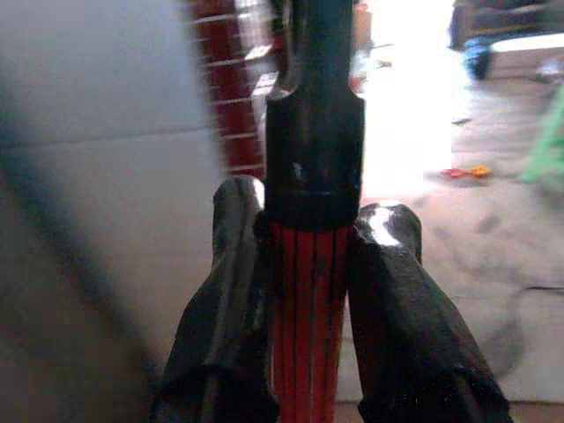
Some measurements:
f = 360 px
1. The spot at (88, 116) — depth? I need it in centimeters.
~50.5 centimeters
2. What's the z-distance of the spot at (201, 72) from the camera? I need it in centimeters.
~45.4 centimeters
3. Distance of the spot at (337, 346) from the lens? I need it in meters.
~0.104 meters
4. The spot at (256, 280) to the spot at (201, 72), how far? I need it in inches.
~17.3 inches
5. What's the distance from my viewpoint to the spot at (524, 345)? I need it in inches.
~36.2 inches
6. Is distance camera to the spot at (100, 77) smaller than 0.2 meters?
nope
